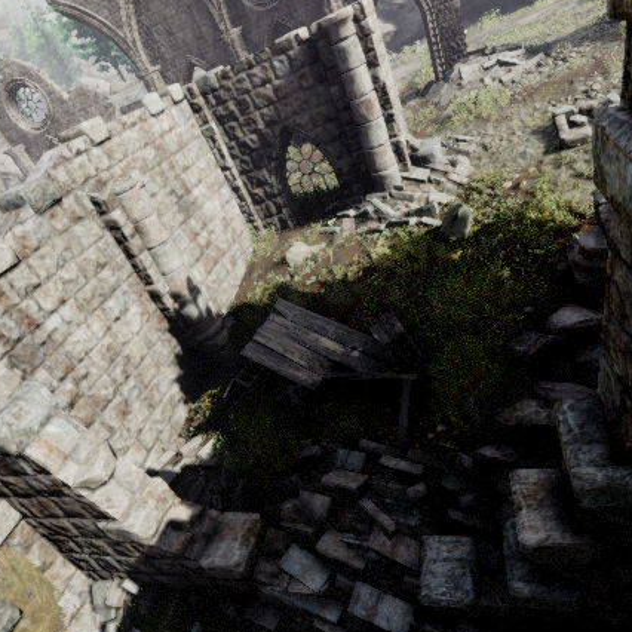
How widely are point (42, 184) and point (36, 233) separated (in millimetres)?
870

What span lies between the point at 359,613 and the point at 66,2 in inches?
881

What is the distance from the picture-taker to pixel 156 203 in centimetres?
1073

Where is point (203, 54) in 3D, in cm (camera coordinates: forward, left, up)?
(1858, 442, 1025)

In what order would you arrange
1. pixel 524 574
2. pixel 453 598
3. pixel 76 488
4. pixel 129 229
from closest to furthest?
pixel 524 574 → pixel 453 598 → pixel 76 488 → pixel 129 229

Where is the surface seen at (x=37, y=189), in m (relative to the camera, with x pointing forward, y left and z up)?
(7.83, 4.67, 2.12)

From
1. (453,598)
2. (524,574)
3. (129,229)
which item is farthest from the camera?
(129,229)

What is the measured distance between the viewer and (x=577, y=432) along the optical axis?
3907 millimetres

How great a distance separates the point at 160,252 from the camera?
983cm

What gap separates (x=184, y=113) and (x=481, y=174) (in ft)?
25.4

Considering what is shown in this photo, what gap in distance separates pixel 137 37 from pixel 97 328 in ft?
50.3

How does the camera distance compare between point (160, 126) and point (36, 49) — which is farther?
point (36, 49)

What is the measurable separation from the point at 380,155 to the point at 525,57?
7.18 m

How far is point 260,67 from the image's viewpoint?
38.9ft

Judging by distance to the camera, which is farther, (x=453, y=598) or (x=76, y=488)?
(x=76, y=488)

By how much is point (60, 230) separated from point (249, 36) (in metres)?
13.3

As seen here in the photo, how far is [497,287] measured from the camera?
9210mm

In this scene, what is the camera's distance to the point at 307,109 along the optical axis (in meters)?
12.2

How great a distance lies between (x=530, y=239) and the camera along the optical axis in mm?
9668

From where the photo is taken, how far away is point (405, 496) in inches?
260

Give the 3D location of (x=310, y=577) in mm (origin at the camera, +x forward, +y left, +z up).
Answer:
(6170, 76, -3426)

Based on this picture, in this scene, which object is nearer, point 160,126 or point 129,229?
point 129,229

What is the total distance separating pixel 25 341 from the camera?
287 inches
